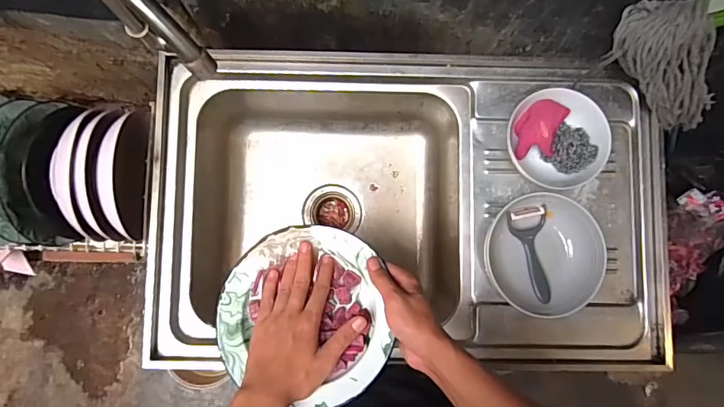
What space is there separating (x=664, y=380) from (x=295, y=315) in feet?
4.742

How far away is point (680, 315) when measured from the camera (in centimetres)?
90.3

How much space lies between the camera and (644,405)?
1.426 meters

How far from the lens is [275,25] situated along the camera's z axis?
72.3cm

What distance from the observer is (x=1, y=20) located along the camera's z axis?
2.517ft

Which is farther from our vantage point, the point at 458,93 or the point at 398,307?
the point at 458,93

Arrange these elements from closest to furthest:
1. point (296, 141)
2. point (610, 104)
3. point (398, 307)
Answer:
point (398, 307)
point (610, 104)
point (296, 141)

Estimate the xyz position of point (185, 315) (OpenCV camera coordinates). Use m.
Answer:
(-0.267, 0.170, 0.688)

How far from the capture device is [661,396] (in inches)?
56.52

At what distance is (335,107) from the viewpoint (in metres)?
0.792

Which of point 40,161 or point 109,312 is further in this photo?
point 109,312

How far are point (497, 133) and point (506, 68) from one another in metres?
0.102

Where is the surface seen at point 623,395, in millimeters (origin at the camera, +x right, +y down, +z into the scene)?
(821, 601, 1422)

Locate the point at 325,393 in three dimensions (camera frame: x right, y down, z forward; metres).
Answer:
(-0.040, 0.212, 0.506)

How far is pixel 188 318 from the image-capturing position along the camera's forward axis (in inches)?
27.15

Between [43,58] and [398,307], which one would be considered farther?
[43,58]

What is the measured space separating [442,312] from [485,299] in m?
0.142

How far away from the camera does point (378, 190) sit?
2.918ft

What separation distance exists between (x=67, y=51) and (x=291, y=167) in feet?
1.624

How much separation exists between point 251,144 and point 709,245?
1032mm

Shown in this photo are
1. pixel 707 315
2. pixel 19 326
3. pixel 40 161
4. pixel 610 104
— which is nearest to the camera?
pixel 40 161

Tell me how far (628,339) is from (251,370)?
55.5 centimetres

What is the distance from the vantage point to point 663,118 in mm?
692
